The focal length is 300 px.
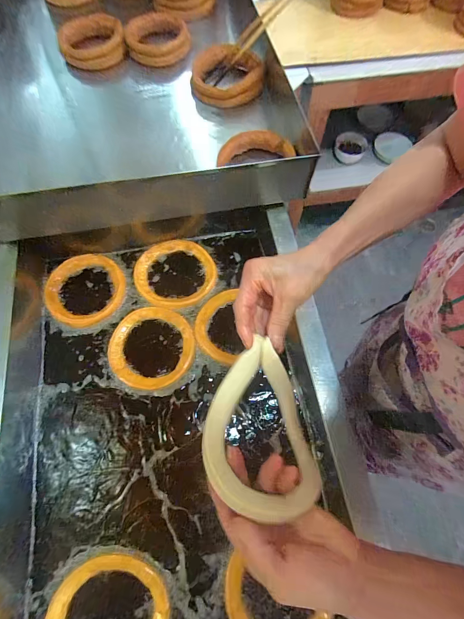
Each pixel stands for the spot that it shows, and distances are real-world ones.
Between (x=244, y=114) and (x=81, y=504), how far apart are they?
0.905 metres

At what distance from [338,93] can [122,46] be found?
63.7 centimetres

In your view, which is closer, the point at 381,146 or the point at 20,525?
the point at 20,525

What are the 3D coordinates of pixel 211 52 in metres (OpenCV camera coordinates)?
(-0.048, -0.619, 0.773)

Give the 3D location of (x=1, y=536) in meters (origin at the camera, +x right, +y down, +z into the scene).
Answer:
(-0.355, 0.353, 0.441)

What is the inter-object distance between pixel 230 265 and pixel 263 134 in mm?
273

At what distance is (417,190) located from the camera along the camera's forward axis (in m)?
0.343

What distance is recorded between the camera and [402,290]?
1.355 meters

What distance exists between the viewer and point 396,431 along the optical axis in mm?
460

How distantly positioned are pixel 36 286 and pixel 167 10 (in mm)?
849

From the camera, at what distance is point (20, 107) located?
1187 mm

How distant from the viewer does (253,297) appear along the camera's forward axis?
29.9cm

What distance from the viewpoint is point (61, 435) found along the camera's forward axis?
52.5 cm

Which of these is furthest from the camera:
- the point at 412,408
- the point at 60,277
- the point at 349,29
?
the point at 349,29

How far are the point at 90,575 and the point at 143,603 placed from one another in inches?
3.58

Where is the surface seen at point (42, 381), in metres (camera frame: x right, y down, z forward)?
(-0.357, 0.139, 0.561)

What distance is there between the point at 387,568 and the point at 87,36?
1.272 meters

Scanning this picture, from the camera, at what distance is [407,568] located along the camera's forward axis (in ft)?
0.745

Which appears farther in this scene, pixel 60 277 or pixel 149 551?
pixel 60 277

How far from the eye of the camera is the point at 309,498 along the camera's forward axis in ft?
0.830

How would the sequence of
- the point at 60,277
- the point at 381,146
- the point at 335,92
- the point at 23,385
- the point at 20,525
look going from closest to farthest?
the point at 20,525 → the point at 23,385 → the point at 60,277 → the point at 335,92 → the point at 381,146

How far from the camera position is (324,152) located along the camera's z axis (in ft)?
4.419

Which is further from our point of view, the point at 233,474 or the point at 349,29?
the point at 349,29
